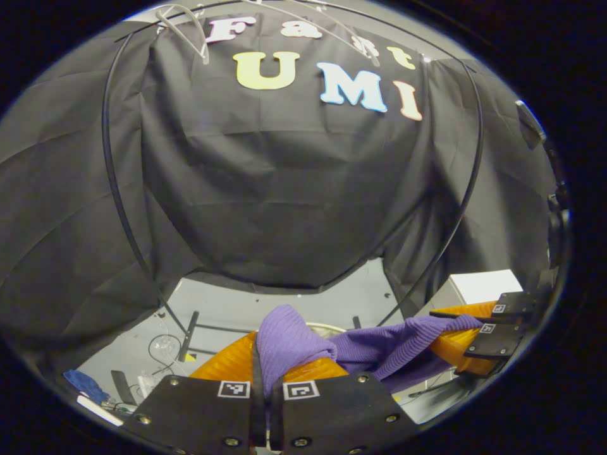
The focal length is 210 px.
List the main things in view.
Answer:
Black curtain, colorful letters, purple cloth, grippers, white box, cables
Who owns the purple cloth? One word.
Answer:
Unknown
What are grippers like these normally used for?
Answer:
Grasping and holding objects
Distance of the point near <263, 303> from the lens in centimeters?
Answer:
Around 112.2 cm.
